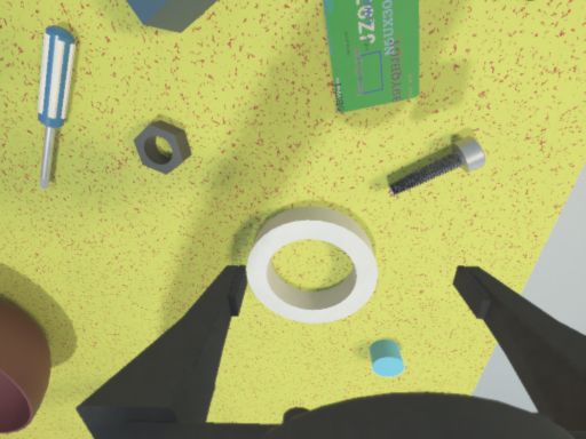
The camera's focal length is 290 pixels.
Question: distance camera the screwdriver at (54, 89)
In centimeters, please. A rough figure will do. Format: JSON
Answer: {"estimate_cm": 19}

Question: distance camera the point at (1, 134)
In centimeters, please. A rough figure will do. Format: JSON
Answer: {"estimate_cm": 23}

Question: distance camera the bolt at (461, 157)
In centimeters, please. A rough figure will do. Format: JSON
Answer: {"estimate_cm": 19}

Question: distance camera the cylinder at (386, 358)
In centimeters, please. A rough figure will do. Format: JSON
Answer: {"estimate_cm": 28}

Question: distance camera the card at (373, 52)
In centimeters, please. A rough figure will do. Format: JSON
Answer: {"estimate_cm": 18}

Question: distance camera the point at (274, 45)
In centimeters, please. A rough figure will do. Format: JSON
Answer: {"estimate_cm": 18}

